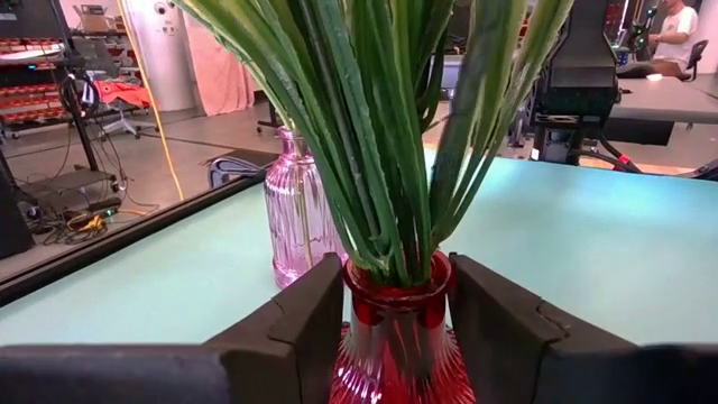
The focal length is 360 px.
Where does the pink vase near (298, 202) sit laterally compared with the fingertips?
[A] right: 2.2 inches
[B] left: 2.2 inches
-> B
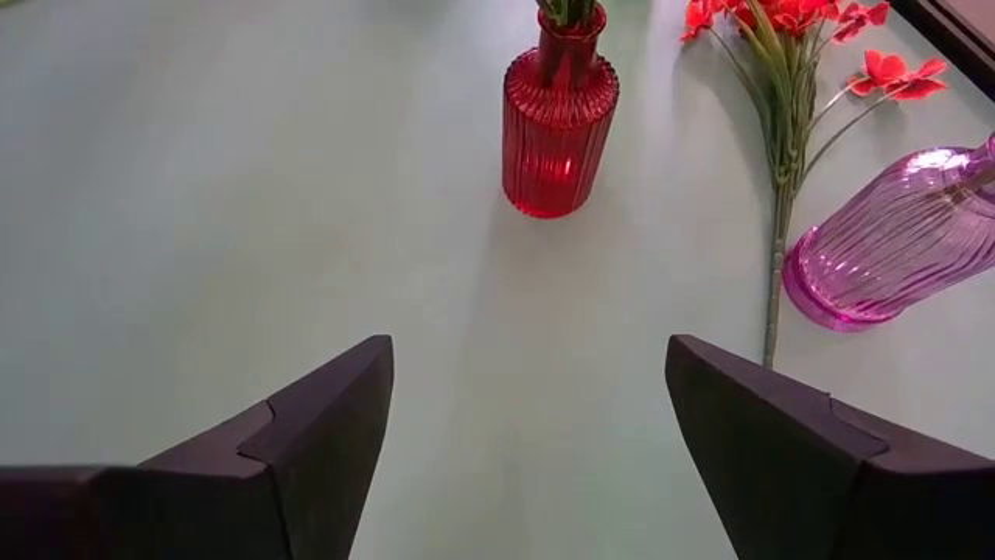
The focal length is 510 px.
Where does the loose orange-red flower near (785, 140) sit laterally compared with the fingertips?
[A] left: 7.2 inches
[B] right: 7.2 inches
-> B
